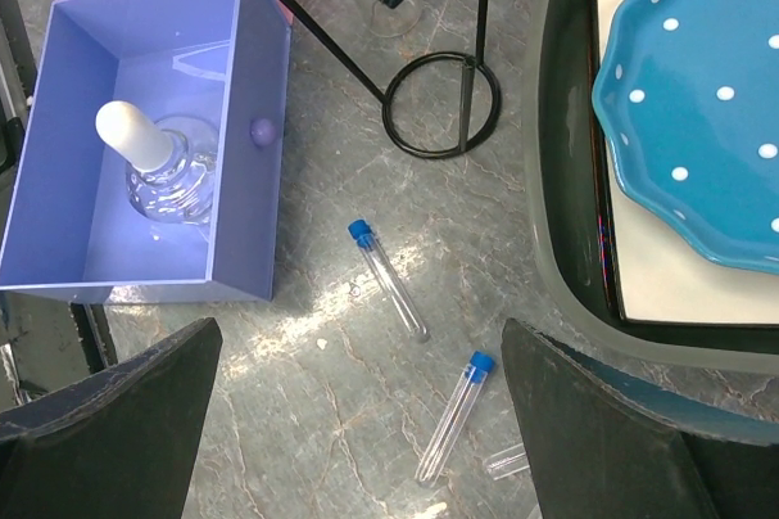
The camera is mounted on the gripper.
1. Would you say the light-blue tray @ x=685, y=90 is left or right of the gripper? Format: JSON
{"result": "right"}
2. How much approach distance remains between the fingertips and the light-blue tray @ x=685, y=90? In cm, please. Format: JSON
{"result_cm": 15.4}
